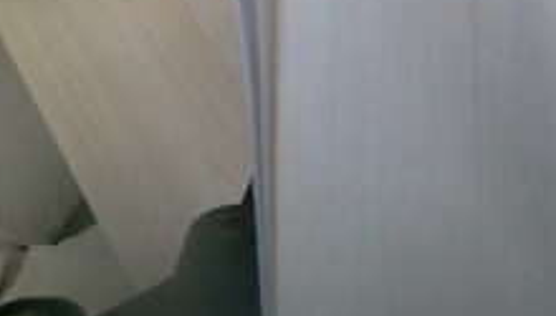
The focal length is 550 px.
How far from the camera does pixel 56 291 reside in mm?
432

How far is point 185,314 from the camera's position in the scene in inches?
2.64

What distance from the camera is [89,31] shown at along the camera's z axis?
35.1 centimetres

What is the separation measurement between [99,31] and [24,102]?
0.447 feet

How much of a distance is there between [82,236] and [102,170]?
0.156m

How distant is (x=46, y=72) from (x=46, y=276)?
6.52 inches

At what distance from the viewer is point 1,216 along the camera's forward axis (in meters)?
0.464

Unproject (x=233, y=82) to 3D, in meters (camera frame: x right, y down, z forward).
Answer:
(-0.025, -0.045, 0.328)

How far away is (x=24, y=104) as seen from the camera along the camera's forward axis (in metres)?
0.452

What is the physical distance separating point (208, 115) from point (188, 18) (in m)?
0.061

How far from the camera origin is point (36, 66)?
1.172 feet

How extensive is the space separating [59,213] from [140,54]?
0.211 meters

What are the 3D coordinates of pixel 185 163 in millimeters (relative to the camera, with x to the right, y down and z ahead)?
(-51, 2, 332)

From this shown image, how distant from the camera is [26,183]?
466mm

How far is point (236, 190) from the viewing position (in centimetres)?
32.4

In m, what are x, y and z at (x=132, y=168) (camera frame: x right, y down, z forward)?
(-0.082, 0.005, 0.338)

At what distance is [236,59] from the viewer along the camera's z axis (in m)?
0.329
